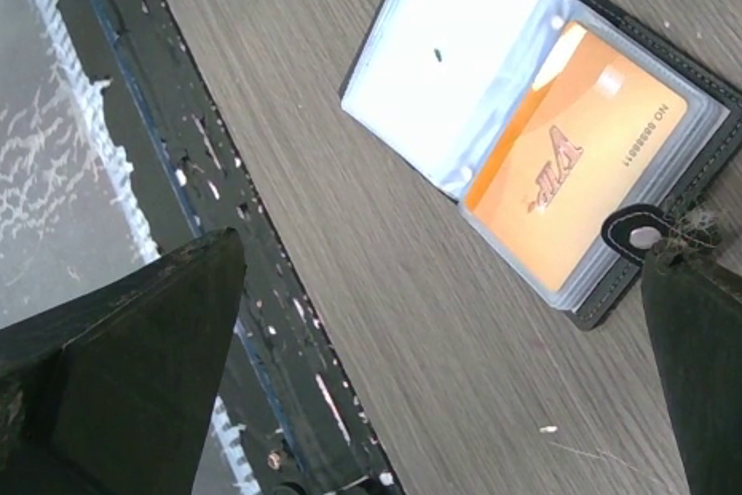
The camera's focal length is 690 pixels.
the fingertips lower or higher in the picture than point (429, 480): higher
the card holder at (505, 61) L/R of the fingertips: right
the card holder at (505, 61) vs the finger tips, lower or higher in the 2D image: higher
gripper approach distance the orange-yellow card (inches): 3.4
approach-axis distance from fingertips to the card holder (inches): 4.7
